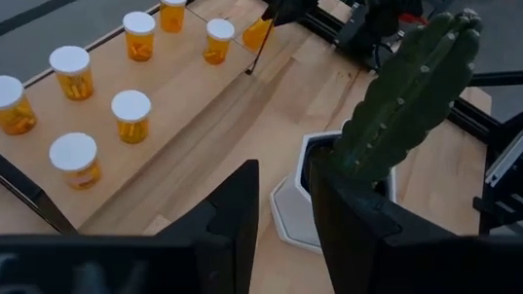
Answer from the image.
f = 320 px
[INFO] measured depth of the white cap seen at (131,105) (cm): 38.5
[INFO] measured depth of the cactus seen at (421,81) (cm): 24.0
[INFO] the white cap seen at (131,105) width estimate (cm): 4.5
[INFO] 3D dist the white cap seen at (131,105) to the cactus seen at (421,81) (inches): 12.4
